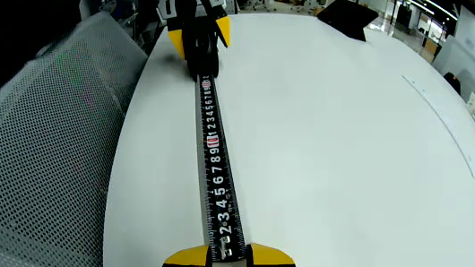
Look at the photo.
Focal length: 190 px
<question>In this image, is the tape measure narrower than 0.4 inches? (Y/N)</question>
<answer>N.</answer>
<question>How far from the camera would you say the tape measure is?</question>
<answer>4.5 inches.</answer>
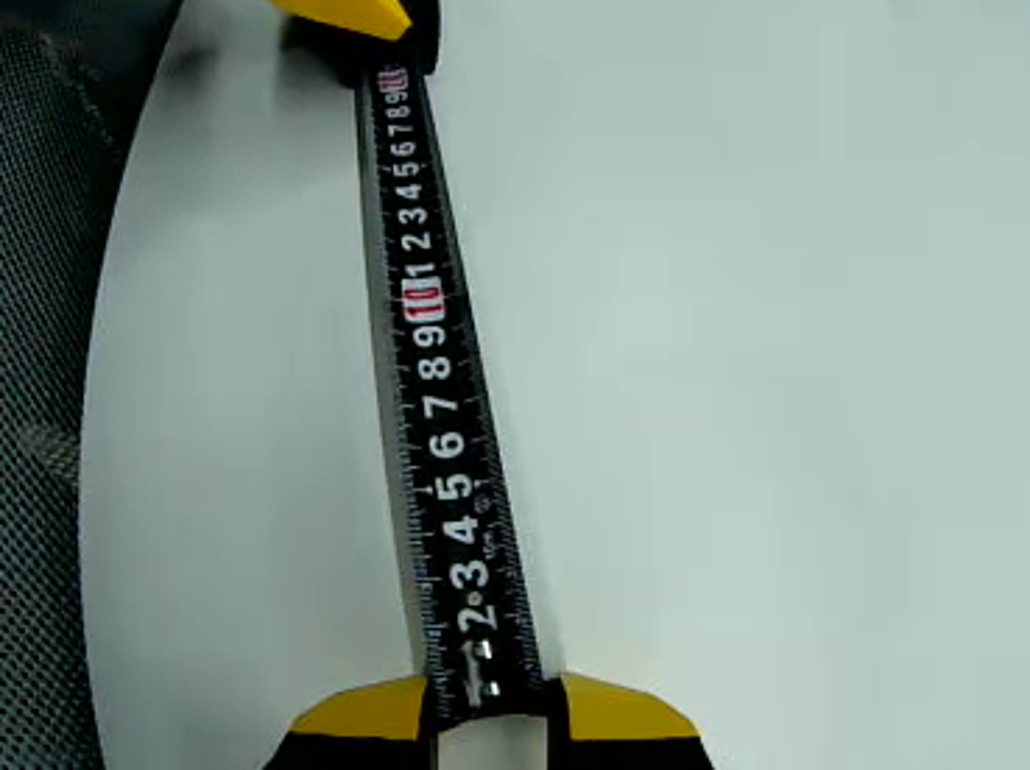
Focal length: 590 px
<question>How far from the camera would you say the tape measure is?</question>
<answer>4.8 inches.</answer>
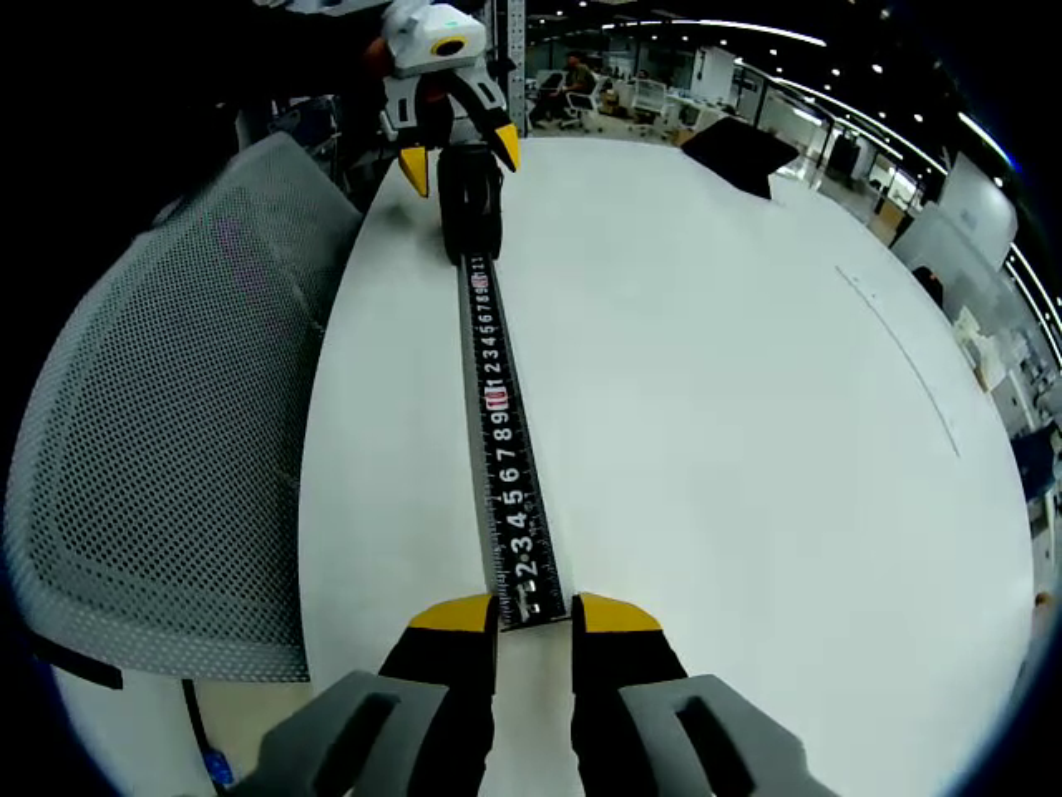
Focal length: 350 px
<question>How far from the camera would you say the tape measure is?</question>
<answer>5.4 inches.</answer>
